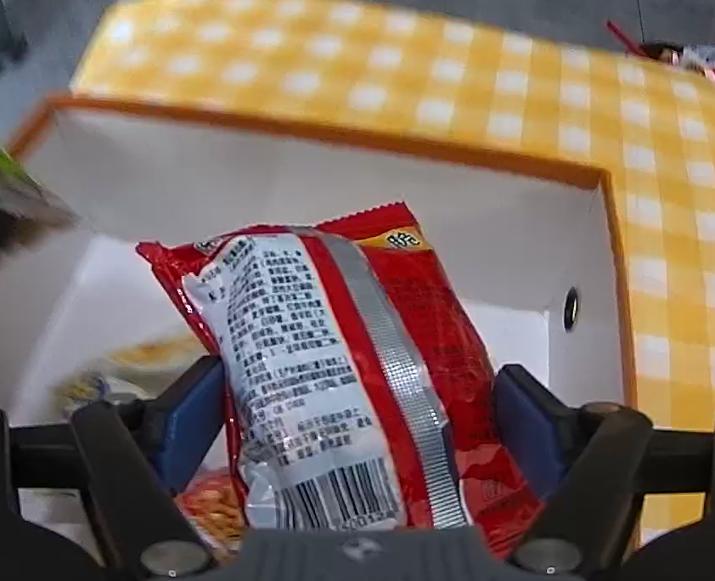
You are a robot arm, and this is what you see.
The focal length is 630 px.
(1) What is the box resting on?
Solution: A yellow and white checked cloth
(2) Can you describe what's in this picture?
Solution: A gripper with two dark jaws is holding a shiny packet with a printed white label and a barcode, over an open white box with a few other packets in it.
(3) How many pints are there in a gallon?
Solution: 8 pints
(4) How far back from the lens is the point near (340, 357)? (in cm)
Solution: approx. 13.2cm
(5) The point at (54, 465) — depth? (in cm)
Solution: approx. 8.3cm
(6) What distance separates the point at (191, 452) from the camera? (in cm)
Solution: approx. 11.2cm
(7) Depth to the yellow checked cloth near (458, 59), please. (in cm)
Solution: approx. 53.0cm
